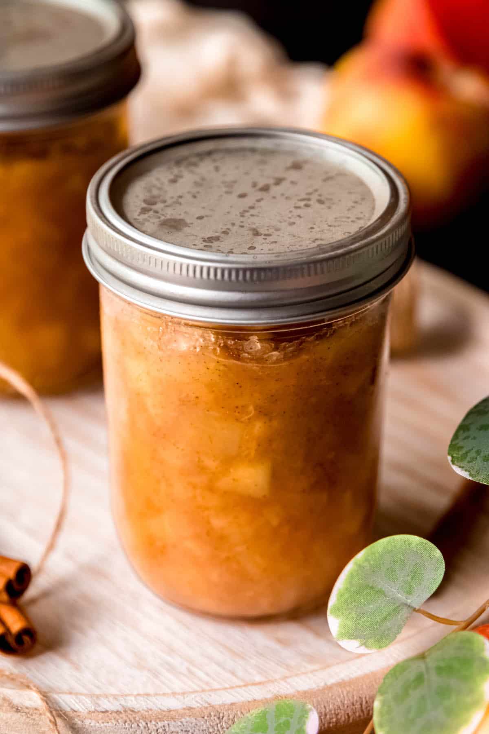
camera depth of the metal jar lid at column 247, row 224: 328 mm.
range to the glass mason jar at column 245, row 359: 316 mm.
camera range to the orange jam at column 243, row 454: 328 mm.
nearer the camera, the surface at column 52, row 117 or the eucalyptus stem at column 439, row 618: The eucalyptus stem at column 439, row 618.
